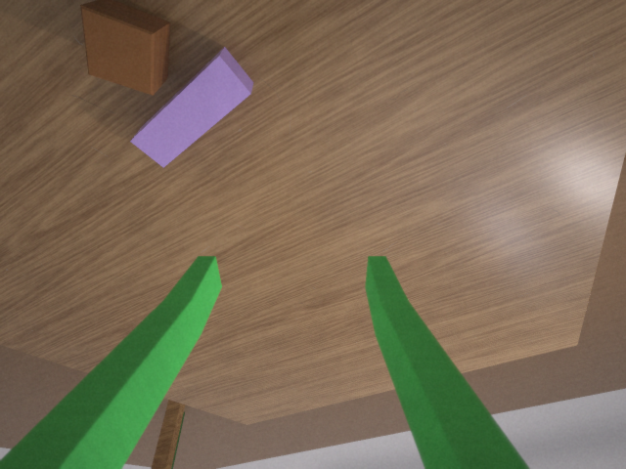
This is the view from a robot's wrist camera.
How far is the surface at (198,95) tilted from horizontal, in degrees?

0°

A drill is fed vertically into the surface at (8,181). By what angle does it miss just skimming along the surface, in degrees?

90°

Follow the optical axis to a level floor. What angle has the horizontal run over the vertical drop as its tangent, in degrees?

44°

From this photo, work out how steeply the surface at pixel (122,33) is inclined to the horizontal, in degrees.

0°

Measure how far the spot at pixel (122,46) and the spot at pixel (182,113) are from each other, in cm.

4.4 cm

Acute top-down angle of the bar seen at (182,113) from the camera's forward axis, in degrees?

59°

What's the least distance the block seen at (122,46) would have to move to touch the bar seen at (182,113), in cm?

0.9 cm

